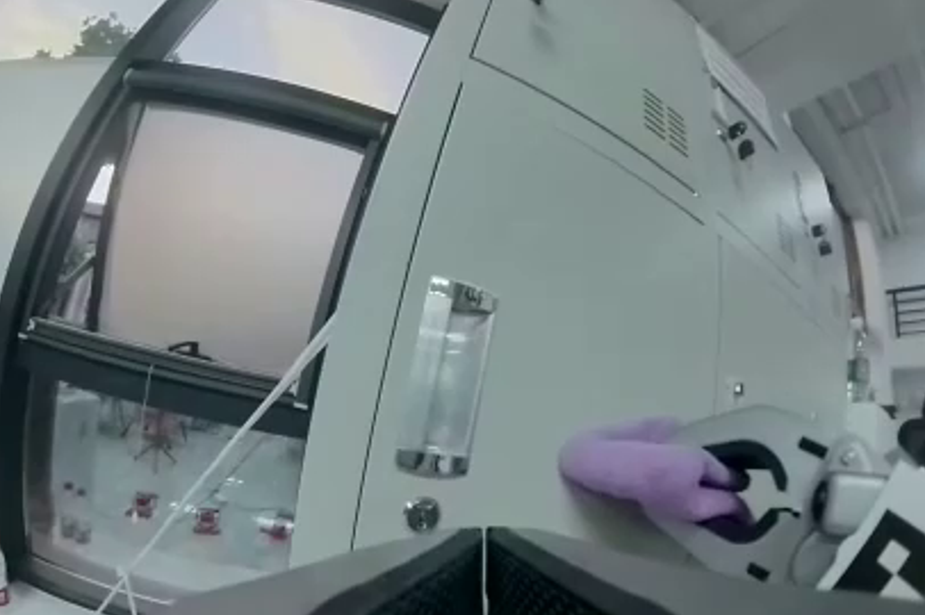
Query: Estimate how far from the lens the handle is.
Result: 7.3 in
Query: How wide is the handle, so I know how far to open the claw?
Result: 1.7 in
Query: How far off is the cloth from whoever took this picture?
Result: 6.3 in
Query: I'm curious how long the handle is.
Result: 4.3 in
